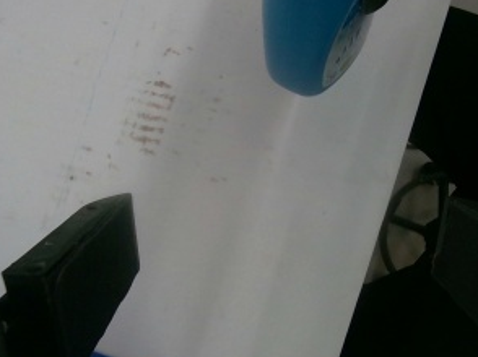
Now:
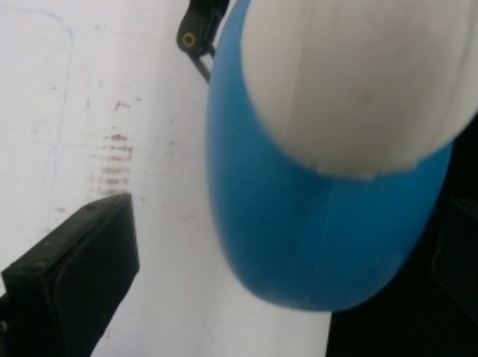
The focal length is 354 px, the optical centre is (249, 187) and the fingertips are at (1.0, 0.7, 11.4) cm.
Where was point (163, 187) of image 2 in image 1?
[199, 143]
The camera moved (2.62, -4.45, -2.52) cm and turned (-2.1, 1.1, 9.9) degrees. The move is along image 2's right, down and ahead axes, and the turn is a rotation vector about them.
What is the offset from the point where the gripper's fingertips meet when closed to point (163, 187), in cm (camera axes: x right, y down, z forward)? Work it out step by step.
Match in image 1: (199, 143)
Lens distortion: small
Without the rotation = (199, 143) rotated by (2.1, -1.1, -9.9) degrees = (184, 140)
Parallax in y = 140 - 187 = -47 px
Pixels from centre = 140 - 187 = -47 px
Depth = (focal length * move down - pixels from centre * move ahead) / parallax = (354 * (-4.45) - (-47) * (-2.52)) / (-47) = (-1575.3 - 118.44) / (-47) = -1693.74 / (-47) = 36.0 cm
Right of the camera = (x - centre x) * depth / focal length = (163 - 249) * 36.0 / 354 = -8.7 cm
Down from the camera = (y - centre y) * depth / focal length = (187 - 187) * 36.0 / 354 = 0.0 cm
Offset = (right, down, depth) - fingertips = (-8.7, 0.0, 36.0) - (1.0, 0.7, 11.4) = (-9.7, -0.7, 24.6) cm
If I closed now, would that point be between the fingertips? no
